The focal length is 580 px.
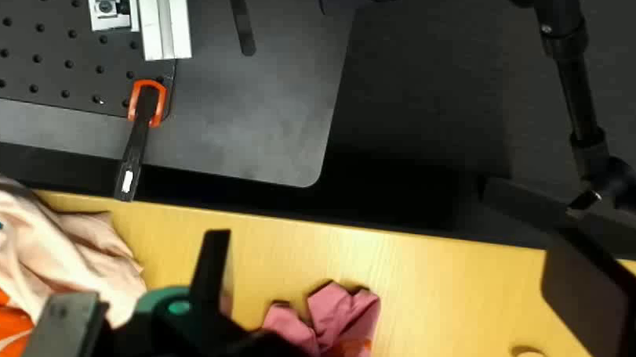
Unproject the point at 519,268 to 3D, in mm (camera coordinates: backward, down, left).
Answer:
(-653, 102, -225)

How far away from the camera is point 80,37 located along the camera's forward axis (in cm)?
48.9

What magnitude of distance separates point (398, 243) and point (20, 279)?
14.25 inches

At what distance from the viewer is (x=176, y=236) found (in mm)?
549

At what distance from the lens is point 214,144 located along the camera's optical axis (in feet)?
1.765

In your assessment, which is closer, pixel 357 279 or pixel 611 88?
pixel 357 279

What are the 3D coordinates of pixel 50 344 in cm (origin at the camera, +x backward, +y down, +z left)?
(-9.8, 2.9, 4.7)

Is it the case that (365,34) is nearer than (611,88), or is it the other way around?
(365,34)

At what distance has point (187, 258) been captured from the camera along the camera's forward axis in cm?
55.6

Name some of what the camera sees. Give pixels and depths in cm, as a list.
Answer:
- black perforated bench (22, 11): 47.4 cm
- pink cloth (337, 323): 59.4 cm

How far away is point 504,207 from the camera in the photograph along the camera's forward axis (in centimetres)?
131.7

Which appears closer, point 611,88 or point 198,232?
point 198,232

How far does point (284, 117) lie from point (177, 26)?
13.0 centimetres

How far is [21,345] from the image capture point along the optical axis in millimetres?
461

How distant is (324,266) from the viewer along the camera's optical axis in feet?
1.948

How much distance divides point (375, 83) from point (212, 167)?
0.853m

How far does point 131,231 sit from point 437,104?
98.2 cm

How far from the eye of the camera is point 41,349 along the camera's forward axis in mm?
96
